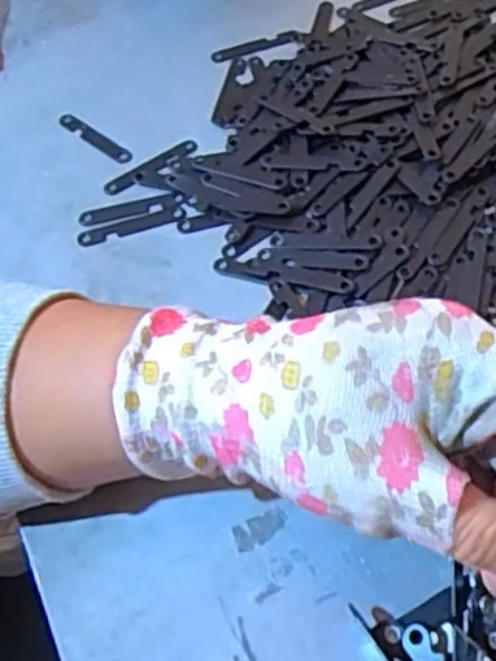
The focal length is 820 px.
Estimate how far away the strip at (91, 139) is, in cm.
43.1
